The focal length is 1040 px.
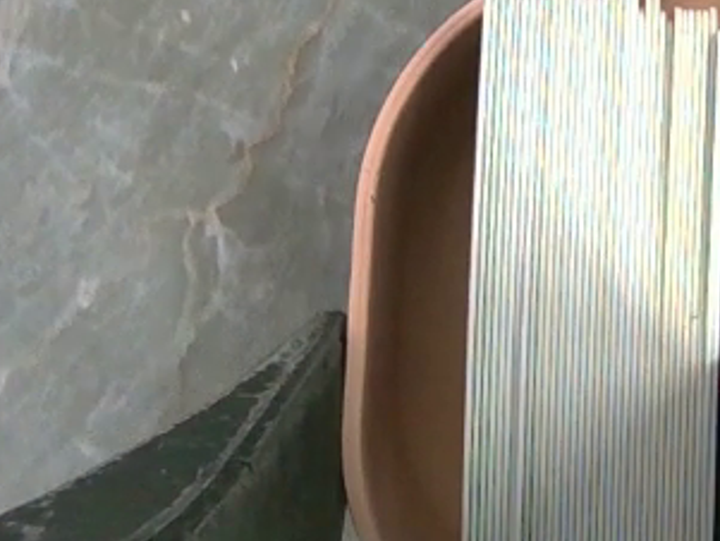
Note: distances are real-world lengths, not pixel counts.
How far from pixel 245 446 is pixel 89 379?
0.321 ft

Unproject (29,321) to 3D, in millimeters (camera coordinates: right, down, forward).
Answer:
(-55, 8, 190)

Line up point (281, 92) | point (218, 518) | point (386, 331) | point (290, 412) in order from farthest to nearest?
point (281, 92), point (386, 331), point (290, 412), point (218, 518)

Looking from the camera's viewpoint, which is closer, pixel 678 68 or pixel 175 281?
pixel 678 68

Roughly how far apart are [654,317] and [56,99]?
0.378 ft

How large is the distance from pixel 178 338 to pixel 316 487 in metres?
0.07

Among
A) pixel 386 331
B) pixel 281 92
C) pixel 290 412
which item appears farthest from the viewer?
pixel 281 92

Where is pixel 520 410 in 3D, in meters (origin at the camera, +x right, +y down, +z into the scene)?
(0.019, 0.016, 0.121)

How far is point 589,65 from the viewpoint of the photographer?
4.74 inches

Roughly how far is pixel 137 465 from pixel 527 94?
60 mm

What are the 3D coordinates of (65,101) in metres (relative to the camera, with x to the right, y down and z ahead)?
(-0.049, -0.029, 0.187)

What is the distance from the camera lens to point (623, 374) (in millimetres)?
120

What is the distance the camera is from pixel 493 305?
12.2 cm

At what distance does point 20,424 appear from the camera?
0.19 meters

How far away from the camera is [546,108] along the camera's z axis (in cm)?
12.1

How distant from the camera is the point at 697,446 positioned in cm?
11.9

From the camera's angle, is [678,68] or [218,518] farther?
[678,68]

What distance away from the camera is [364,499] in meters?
0.14

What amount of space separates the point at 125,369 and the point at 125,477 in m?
0.10

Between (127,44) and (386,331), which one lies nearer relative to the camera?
(386,331)

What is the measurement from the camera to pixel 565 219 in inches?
4.76

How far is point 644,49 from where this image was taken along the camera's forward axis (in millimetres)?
120

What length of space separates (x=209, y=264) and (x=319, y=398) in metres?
0.07
